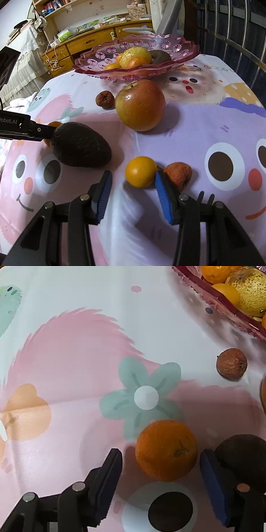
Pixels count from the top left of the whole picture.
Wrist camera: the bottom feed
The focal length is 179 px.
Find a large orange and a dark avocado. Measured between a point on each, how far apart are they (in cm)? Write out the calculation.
Large orange: at (166, 450), depth: about 10.9 cm
Dark avocado: at (248, 462), depth: about 10.7 cm
Offset in the image plane: about 5.8 cm
Depth offset = 10.9 - 10.7 = 0.2 cm
Straight-line distance = sqrt(offset in the image plane^2 + depth offset^2) = sqrt(5.8^2 + 0.2^2) = 5.8 cm
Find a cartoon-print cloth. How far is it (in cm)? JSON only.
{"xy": [67, 351], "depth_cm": 13.9}
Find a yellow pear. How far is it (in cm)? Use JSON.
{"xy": [253, 290], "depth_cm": 14.1}
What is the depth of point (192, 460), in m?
0.115
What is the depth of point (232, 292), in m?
0.148
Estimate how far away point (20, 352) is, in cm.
12.7
